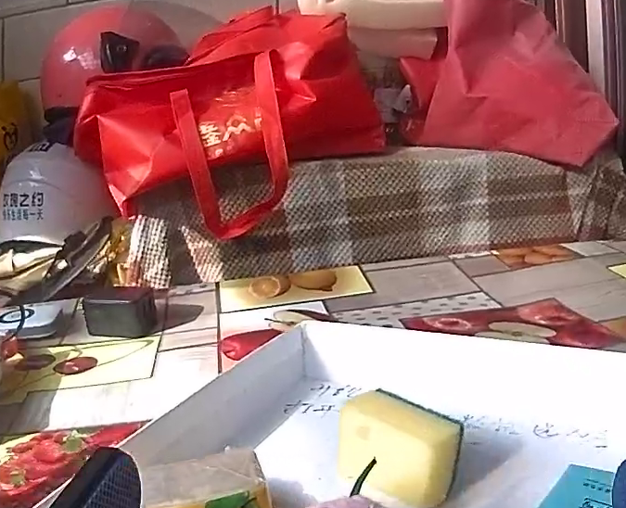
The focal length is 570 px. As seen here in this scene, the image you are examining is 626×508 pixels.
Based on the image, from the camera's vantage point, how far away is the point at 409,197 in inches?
30.29

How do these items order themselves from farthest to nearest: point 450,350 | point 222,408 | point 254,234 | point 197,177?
point 254,234
point 197,177
point 450,350
point 222,408

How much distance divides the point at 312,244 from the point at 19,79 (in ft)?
2.292

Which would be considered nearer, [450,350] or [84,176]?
[450,350]

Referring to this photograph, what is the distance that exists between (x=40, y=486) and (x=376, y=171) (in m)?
0.589

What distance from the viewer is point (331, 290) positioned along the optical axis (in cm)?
59.0

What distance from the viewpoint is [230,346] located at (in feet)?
1.551

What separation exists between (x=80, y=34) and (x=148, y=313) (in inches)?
20.77

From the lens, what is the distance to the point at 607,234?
2.560 ft

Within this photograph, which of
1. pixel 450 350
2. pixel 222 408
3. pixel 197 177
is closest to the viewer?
pixel 222 408

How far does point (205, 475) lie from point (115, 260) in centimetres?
68.7

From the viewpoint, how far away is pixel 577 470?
21.8cm

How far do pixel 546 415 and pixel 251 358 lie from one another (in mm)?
186

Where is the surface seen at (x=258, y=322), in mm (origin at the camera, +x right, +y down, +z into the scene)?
(-51, 63, 530)

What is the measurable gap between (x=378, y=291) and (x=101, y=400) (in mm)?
303

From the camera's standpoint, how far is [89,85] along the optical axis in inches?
28.66

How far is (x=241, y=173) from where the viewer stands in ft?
2.397

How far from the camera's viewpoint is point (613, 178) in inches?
29.59

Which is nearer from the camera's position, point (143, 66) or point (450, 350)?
point (450, 350)

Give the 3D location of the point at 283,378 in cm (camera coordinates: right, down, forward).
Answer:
(-2.0, 8.2, 37.5)

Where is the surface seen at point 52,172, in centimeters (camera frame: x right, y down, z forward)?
(-40.0, -12.9, 80.9)

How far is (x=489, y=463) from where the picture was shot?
0.917 feet
